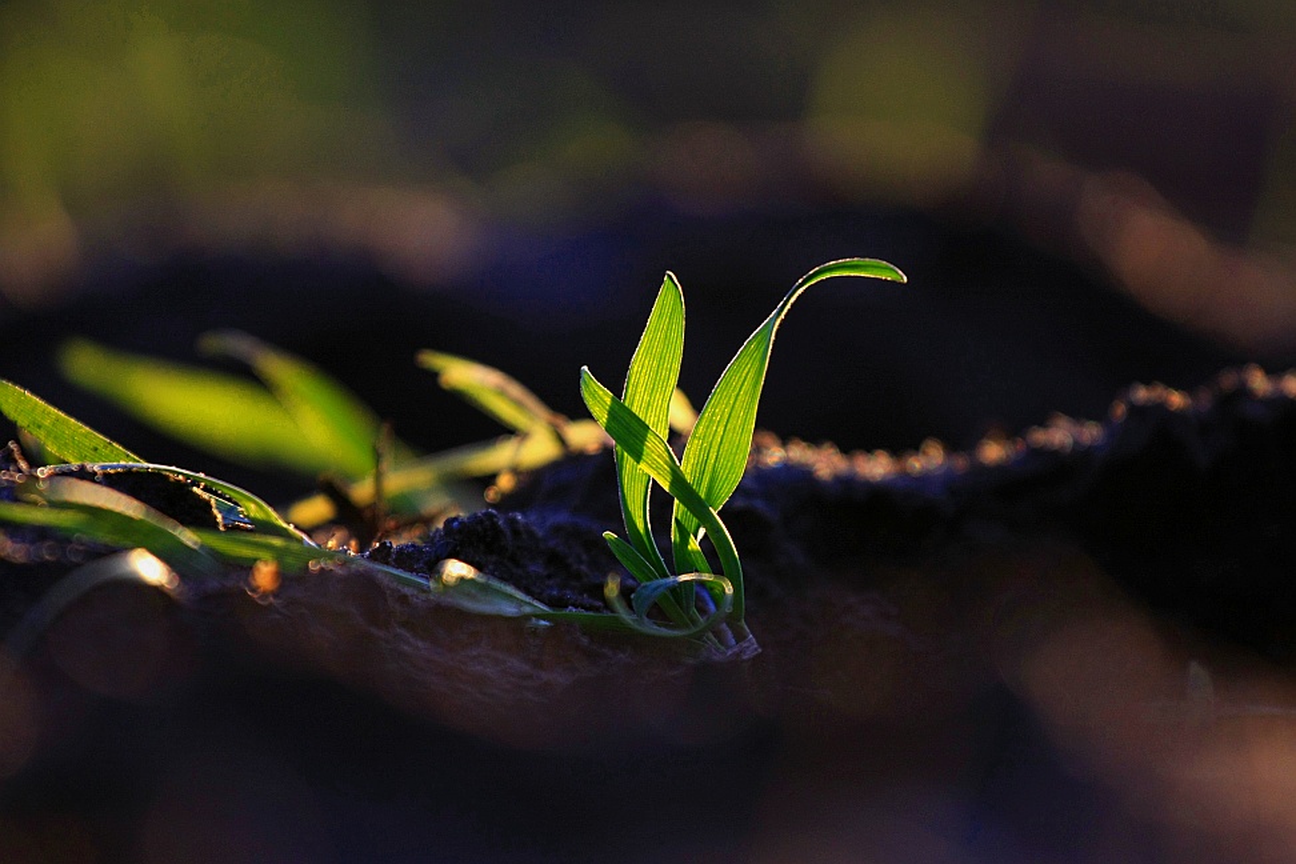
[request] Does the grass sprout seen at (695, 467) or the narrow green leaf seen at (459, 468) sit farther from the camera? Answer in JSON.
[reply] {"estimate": "narrow green leaf"}
